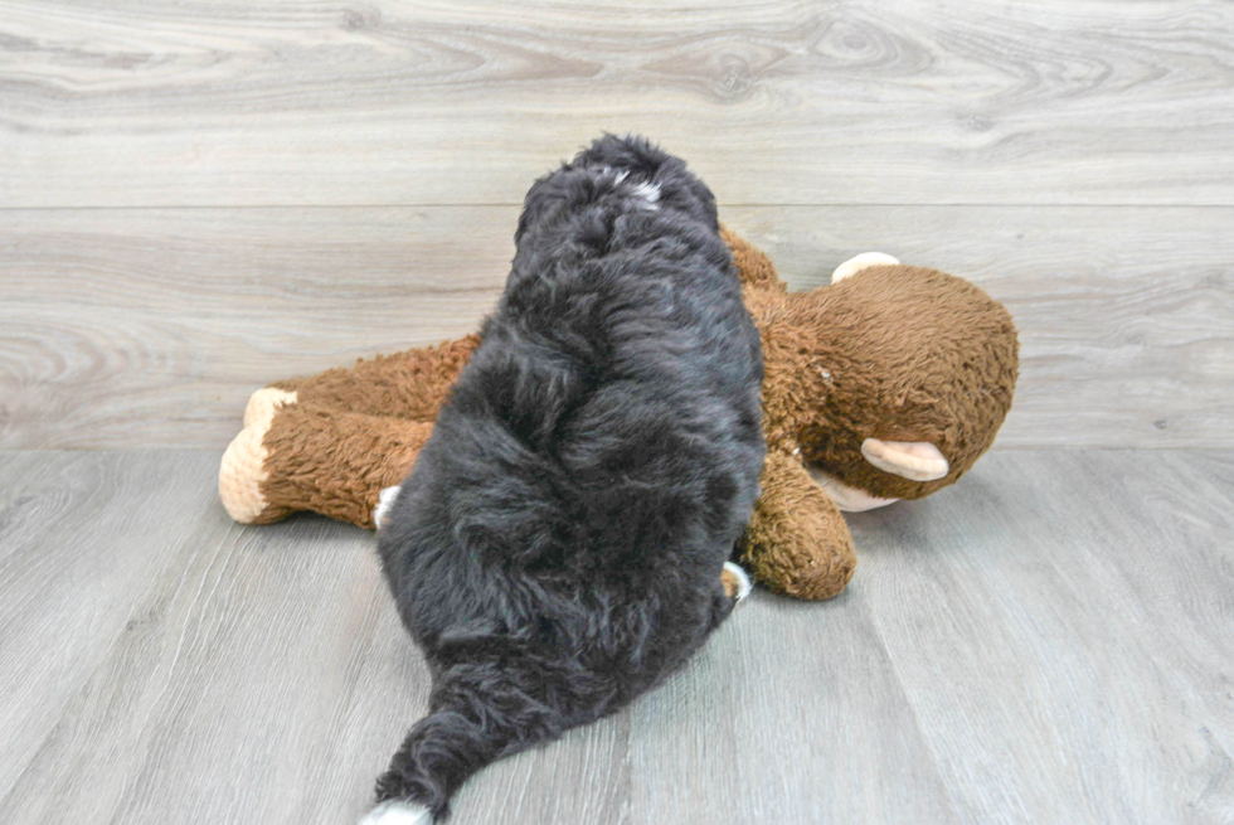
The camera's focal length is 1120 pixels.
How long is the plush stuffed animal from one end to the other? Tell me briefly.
Measured end to end, the plush stuffed animal is approximately 500 millimetres.

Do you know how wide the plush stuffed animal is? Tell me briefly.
Side to side, the width of the plush stuffed animal is about 224 millimetres.

